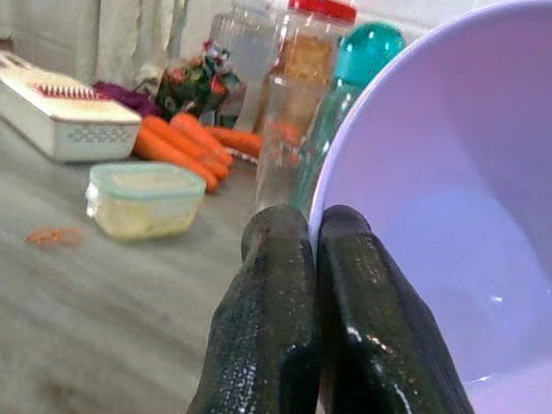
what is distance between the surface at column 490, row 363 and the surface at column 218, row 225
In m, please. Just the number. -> 0.294
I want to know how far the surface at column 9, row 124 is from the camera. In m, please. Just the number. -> 0.526
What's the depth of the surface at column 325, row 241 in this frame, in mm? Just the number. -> 77
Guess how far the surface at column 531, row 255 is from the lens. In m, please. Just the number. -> 0.135
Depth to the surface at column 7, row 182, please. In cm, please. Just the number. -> 37.5
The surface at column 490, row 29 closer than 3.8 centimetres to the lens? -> No.
